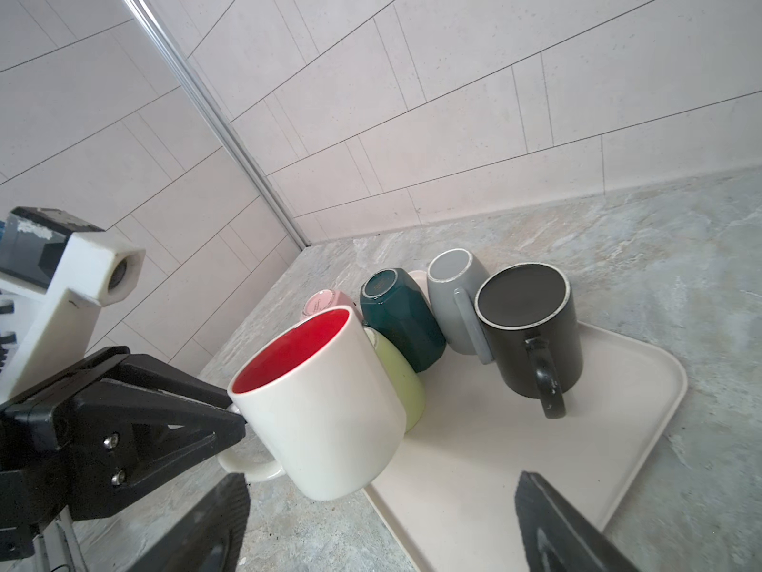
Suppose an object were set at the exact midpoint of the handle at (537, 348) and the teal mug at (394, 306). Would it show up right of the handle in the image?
no
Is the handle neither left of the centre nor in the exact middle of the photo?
yes
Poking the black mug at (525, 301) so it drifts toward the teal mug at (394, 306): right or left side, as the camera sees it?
right
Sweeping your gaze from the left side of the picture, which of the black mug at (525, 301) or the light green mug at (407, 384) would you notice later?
the black mug
